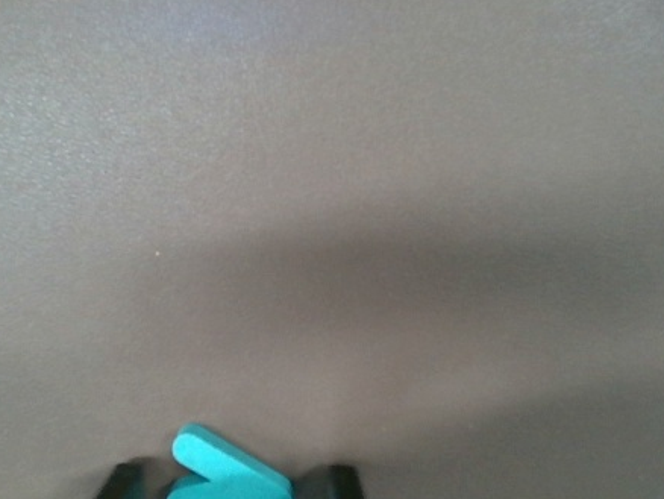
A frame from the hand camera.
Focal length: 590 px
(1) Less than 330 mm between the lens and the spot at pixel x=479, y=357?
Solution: yes
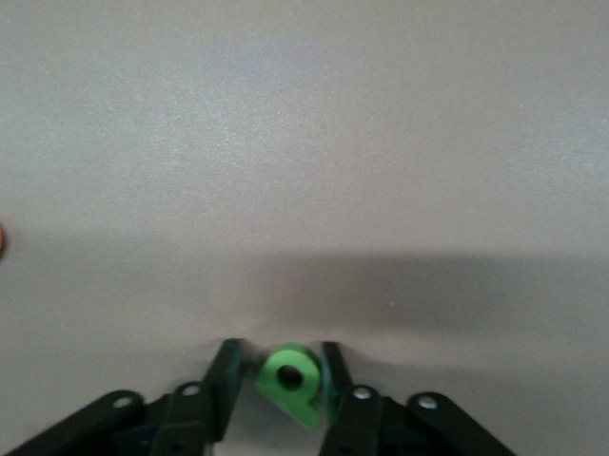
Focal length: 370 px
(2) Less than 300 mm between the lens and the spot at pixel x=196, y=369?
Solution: yes
